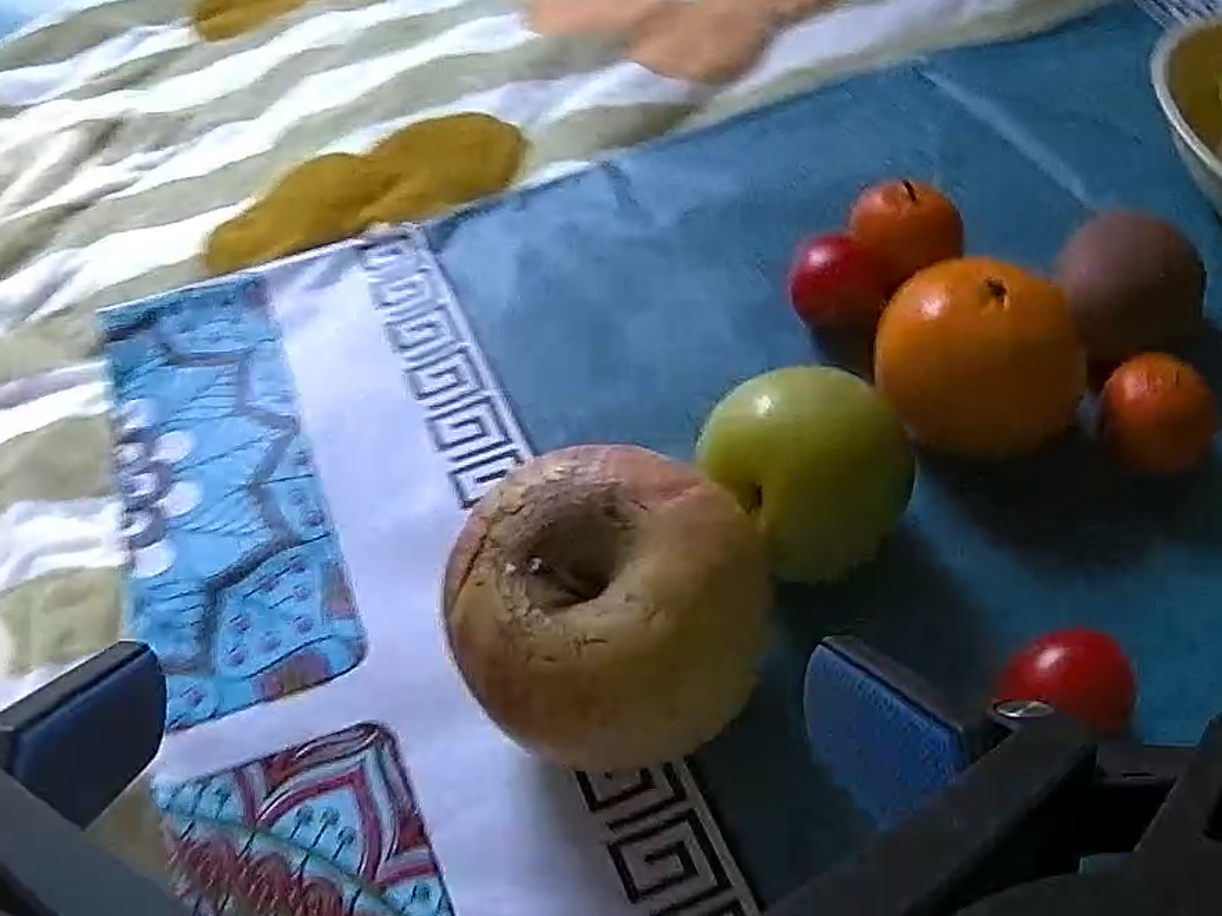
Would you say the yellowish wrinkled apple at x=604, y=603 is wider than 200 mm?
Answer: No
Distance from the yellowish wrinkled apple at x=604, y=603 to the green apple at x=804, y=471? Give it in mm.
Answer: 64 mm
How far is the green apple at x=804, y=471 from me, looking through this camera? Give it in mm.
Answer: 234 mm
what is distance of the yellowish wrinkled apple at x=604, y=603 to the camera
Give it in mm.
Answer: 204 mm
